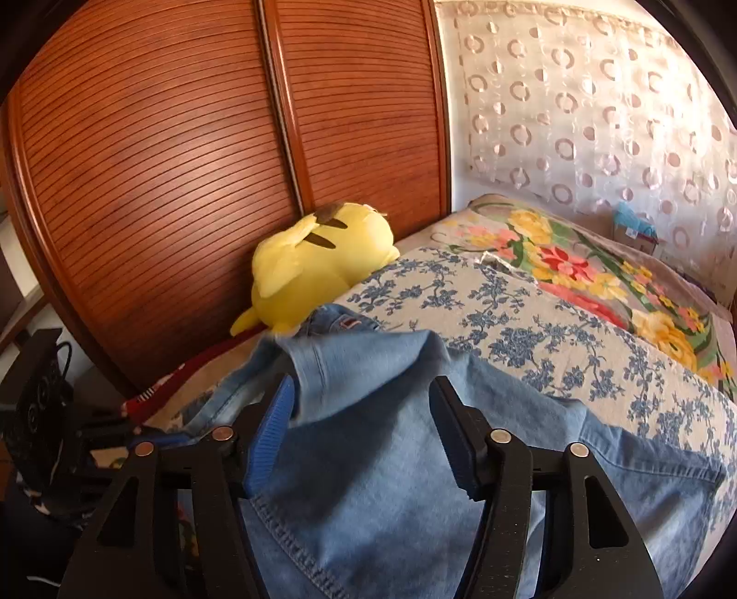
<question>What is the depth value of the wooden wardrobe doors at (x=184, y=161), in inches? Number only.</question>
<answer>20.1</answer>
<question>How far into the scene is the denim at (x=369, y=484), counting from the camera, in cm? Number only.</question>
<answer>14.7</answer>
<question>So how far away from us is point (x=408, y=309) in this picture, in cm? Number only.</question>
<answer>34.3</answer>
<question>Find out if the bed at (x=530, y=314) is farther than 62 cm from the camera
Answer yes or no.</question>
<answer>no</answer>
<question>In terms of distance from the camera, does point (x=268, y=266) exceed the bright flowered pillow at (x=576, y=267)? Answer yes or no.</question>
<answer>no</answer>
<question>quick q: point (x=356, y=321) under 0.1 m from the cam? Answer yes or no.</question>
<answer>no</answer>
